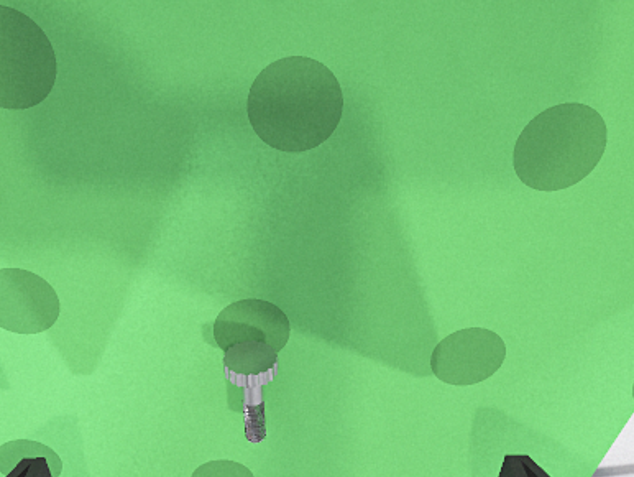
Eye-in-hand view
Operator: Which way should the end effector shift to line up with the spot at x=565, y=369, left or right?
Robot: Right, judging by the image.
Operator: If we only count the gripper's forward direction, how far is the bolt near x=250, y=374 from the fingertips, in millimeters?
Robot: About 9 millimeters.
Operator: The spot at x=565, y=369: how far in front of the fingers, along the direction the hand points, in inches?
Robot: Still 0.8 inches.
